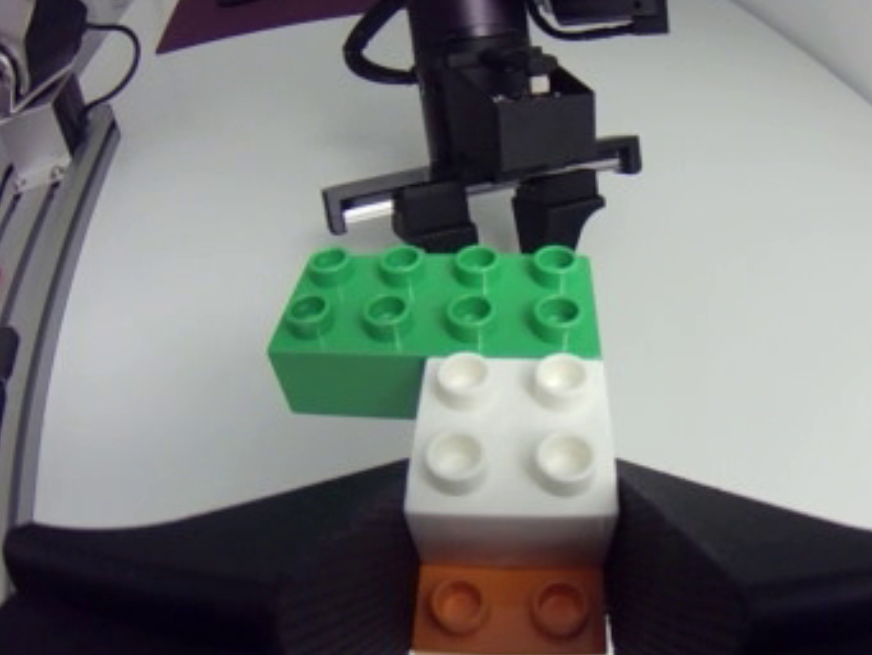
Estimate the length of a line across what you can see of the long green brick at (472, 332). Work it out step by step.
Real size ≈ 6.5 cm
Edges: (274, 332), (597, 332)
Apparent size = 597 − 274 = 323 px
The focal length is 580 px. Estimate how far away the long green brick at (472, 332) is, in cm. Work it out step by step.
Distance = focal length × real size ÷ apparent size = 580 × 6.5 ÷ 323 = 11.7 cm
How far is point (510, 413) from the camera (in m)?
0.096
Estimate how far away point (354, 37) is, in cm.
26.5
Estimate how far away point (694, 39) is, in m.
0.673
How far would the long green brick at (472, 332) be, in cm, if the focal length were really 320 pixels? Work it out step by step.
Distance = focal length × real size ÷ apparent size = 320 × 6.5 ÷ 323 = 6.4 cm
